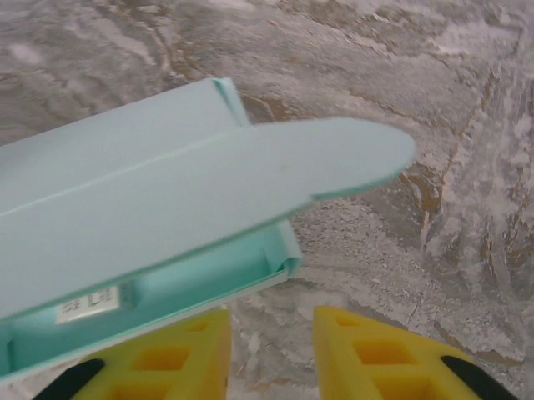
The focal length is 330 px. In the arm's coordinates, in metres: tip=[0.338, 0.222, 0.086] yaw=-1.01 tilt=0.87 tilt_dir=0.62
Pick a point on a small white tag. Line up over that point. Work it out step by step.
Small white tag: at (88, 307)
Where the gripper would land: (283, 332)
Gap right in the picture: about -0.089 m
Gap up in the picture: about 0.012 m
Picture right, in the arm's axes = (cos(yaw), sin(yaw)) = (cos(-1.01), sin(-1.01)) = (0.532, -0.847)
Picture up, in the arm's axes = (-sin(yaw), cos(yaw)) = (0.847, 0.532)
Move = gap right * picture right + gap up * picture up = -0.089 * (0.532, -0.847) + 0.012 * (0.847, 0.532) = (-0.037, 0.082) m
Goal = tip + move = (0.338, 0.222) + (-0.037, 0.082) = (0.301, 0.304) m
Distance to move = sqrt((-0.037)^2 + 0.082^2) = 0.090 m
Lined up to begin with (within 0.02 m)? 0.090 >= 0.02, so no
